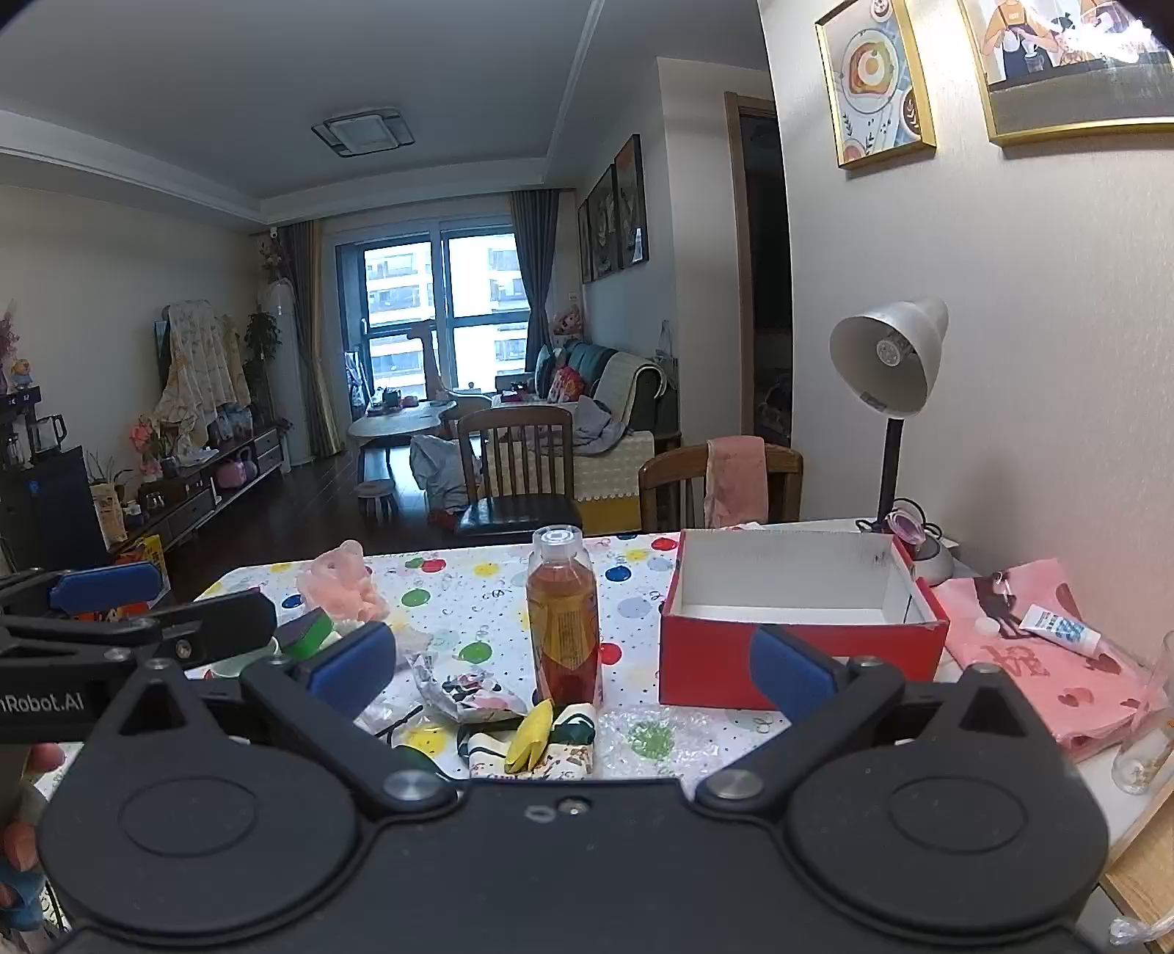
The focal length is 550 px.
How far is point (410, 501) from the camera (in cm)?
350.0
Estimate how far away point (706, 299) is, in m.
2.198
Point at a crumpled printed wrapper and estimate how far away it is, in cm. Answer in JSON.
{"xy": [470, 694], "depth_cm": 50.2}
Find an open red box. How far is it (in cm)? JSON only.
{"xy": [712, 667], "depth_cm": 48.2}
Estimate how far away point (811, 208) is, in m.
1.070
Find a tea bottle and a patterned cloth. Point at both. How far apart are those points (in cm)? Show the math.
Tea bottle: pixel (563, 624), depth ≈ 47.6 cm
Patterned cloth: pixel (568, 762), depth ≈ 40.6 cm
Gap in the image plane ≈ 10.2 cm
Depth gap = 47.6 − 40.6 = 7.0 cm
Distance = √(gap in the image plane² + depth gap²) = √(10.2² + 7.0²) = 12.4 cm
